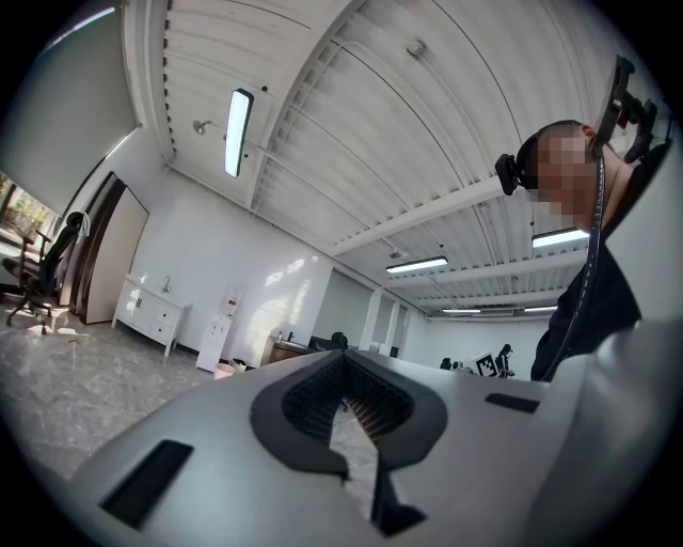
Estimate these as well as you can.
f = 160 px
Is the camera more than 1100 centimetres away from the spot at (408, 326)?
No.

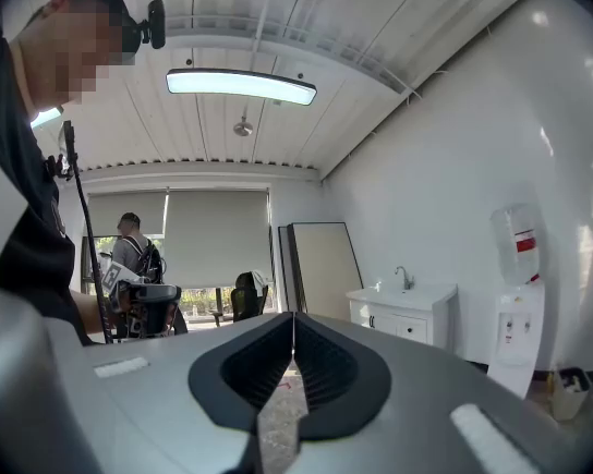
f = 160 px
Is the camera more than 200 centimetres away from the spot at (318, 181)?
Yes.

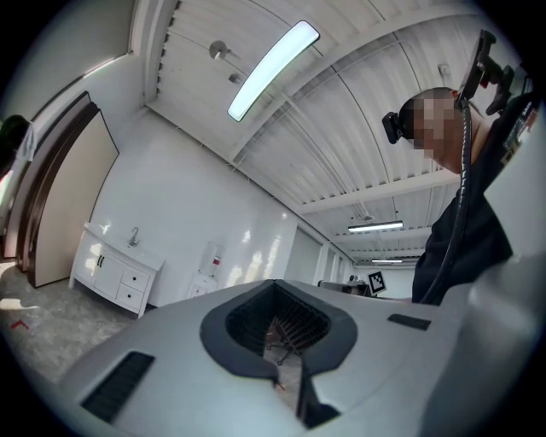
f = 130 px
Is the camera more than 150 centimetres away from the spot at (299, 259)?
Yes.

